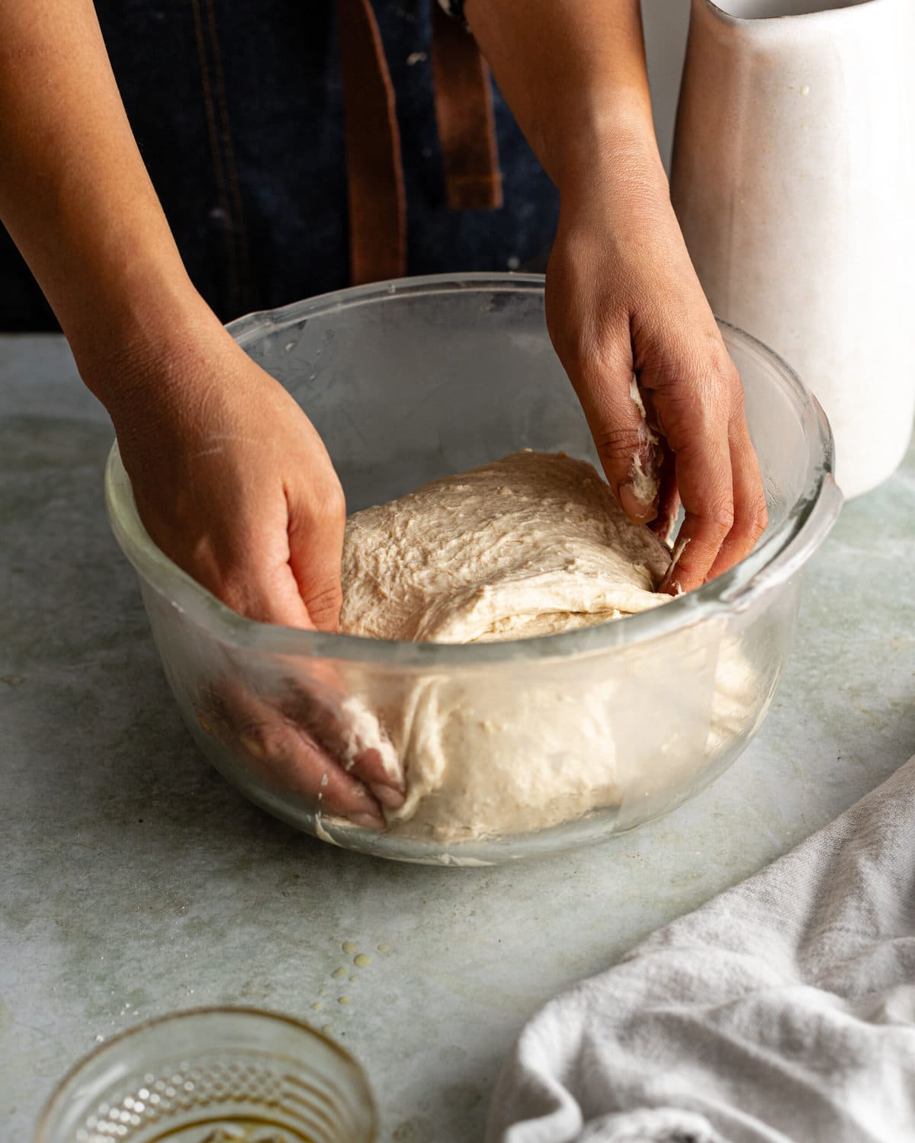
Tell me the actual length of the bowl rim @ (466, 655). Report lengths in millimeters. Number only.
235
Report the depth value at the bowl rim @ (466, 655). Report lengths in millimeters. Number only.
534
